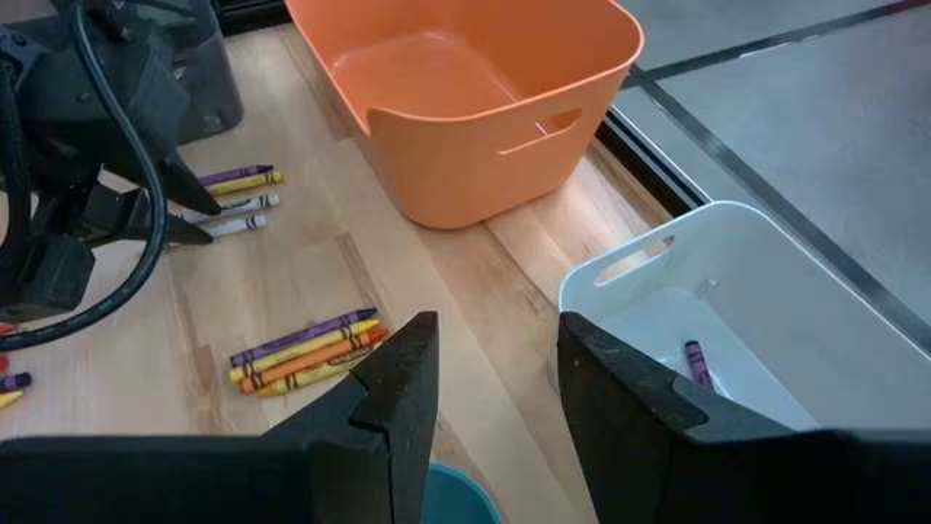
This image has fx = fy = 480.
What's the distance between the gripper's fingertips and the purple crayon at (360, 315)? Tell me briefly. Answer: Around 21.1 cm to the purple crayon at (360, 315).
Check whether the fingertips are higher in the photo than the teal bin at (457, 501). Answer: Yes.
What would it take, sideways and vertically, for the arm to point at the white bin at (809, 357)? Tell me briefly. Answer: It needs 18.5 cm to the right and 8.8 cm down.
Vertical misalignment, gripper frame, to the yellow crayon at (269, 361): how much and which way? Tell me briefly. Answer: A correction of 10.0 cm down.
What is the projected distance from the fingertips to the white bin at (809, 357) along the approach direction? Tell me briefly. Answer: 13.3 cm in the pointing direction.
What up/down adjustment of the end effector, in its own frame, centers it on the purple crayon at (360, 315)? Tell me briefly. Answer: Move the gripper 8.4 cm down.
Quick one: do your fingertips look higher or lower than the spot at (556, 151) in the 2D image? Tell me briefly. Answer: In the 2D image, the fingertips appear lower than the spot at (556, 151).
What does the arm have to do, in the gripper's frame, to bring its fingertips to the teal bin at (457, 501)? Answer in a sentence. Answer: You'd move 1.3 cm to the left, 10.1 cm down and 4.8 cm forward.
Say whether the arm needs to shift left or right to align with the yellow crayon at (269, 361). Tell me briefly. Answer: Left, judging by the image.
